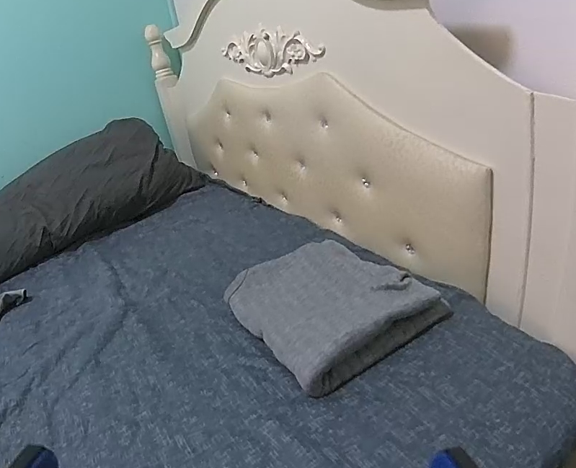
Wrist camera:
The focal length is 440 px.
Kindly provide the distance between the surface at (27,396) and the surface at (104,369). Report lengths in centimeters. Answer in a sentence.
Going straight from the surface at (27,396) to the surface at (104,369) covers 15.3 cm.
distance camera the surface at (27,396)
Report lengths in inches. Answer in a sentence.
The camera sees the surface at (27,396) at a depth of 24.8 in.
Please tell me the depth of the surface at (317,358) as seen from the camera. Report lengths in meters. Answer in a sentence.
Looking through the camera, the surface at (317,358) is about 0.512 m away.
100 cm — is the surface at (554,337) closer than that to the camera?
yes
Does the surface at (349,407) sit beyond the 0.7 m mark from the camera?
no
